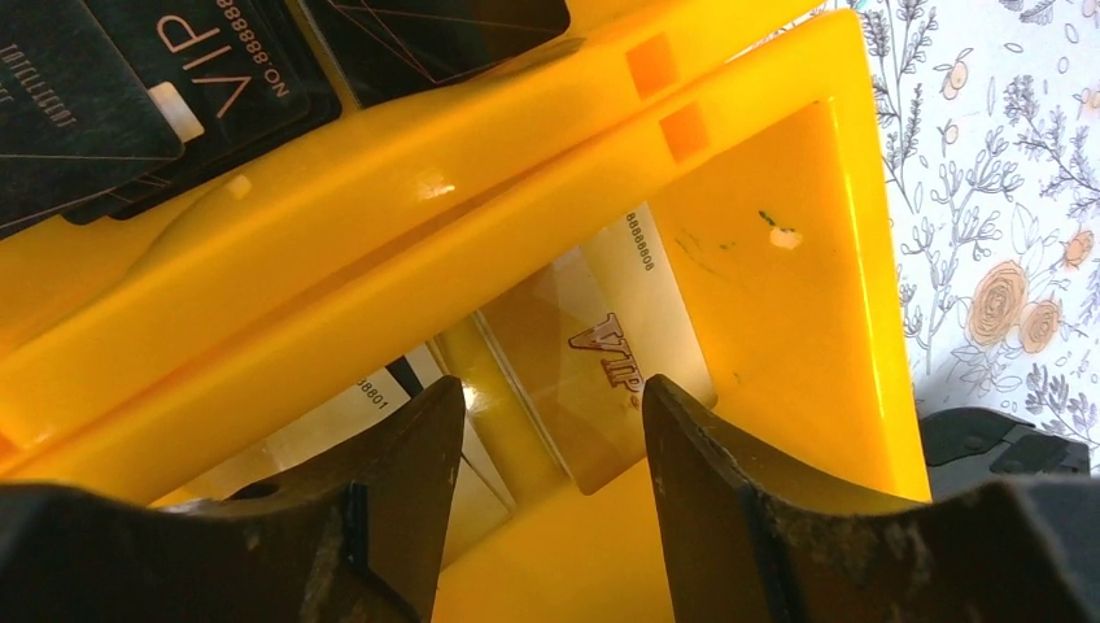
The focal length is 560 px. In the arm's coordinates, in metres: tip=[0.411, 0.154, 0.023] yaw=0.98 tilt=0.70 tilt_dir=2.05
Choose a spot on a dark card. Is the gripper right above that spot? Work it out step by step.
Dark card: at (86, 130)
Spot straight below the gripper: (539, 374)
Gap right in the image ≈ -0.094 m
Gap up in the image ≈ 0.065 m
Image right, in the arm's axes = (cos(yaw), sin(yaw)) = (cos(0.98), sin(0.98)) = (0.557, 0.830)
Image up, in the arm's axes = (-sin(yaw), cos(yaw)) = (-0.830, 0.557)
Move = gap right · image right + gap up · image up = -0.094 · (0.557, 0.830) + 0.065 · (-0.830, 0.557) = (-0.106, -0.042) m
Target = tip + move = (0.411, 0.154) + (-0.106, -0.042) = (0.305, 0.112) m
Length of the move = √((-0.106)² + (-0.042)²) = 0.114 m
Lined up (within 0.02 m)? 0.114 ≥ 0.02, so no
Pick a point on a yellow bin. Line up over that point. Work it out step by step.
Yellow bin: at (200, 314)
Spot straight below the gripper: (539, 374)
Gap right in the image ≈ -0.065 m
Gap up in the image ≈ 0.042 m
Image right, in the arm's axes = (cos(yaw), sin(yaw)) = (cos(0.98), sin(0.98)) = (0.557, 0.830)
Image up, in the arm's axes = (-sin(yaw), cos(yaw)) = (-0.830, 0.557)
Move = gap right · image right + gap up · image up = -0.065 · (0.557, 0.830) + 0.042 · (-0.830, 0.557) = (-0.071, -0.031) m
Target = tip + move = (0.411, 0.154) + (-0.071, -0.031) = (0.340, 0.123) m
Length of the move = √((-0.071)² + (-0.031)²) = 0.077 m
Lined up before moving (within 0.02 m)? 0.077 ≥ 0.02, so no
